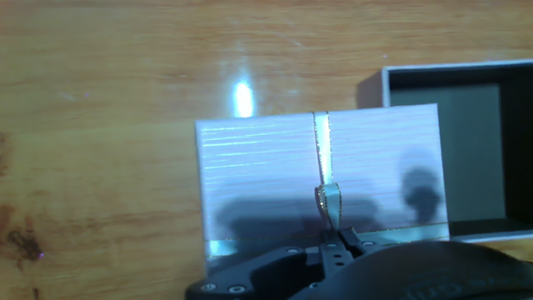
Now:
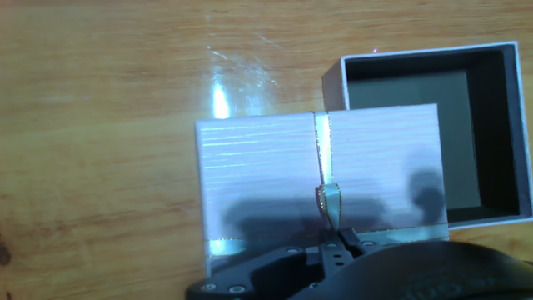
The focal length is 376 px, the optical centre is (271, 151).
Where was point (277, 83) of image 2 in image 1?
[312, 90]
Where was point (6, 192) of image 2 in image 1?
[40, 188]
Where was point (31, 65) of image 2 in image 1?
[71, 62]
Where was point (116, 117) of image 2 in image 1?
[152, 118]
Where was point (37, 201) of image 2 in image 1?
[71, 197]
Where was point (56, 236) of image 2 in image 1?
[87, 233]
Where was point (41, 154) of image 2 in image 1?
[77, 151]
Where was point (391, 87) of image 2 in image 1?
[425, 99]
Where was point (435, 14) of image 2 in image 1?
[471, 28]
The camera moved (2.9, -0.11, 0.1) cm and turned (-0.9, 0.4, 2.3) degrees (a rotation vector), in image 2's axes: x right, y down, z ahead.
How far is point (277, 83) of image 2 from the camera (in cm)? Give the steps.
In image 1: (312, 90)
Lens distortion: small
Without the rotation = (312, 90) rotated by (0.9, -0.4, -2.3) degrees = (307, 82)
Parallax in x = 307 - 277 = 30 px
Pixels from centre = 307 - 271 = 36 px
Depth = (focal length * move right - pixels from centre * move ahead) / parallax = (376 * 2.9 - 36 * 0.1) / 30 = (1090.4 - 3.6) / 30 = 1086.8 / 30 = 36.2 cm
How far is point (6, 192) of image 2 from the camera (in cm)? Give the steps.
In image 1: (40, 188)
Lens distortion: small
Without the rotation = (40, 188) rotated by (0.9, -0.4, -2.3) degrees = (38, 192)
Parallax in x = 38 - 6 = 32 px
Pixels from centre = 38 - 271 = -233 px
Depth = (focal length * move right - pixels from centre * move ahead) / parallax = (376 * 2.9 - (-233) * 0.1) / 32 = (1090.4 - (-23.3)) / 32 = 1113.7 / 32 = 34.8 cm
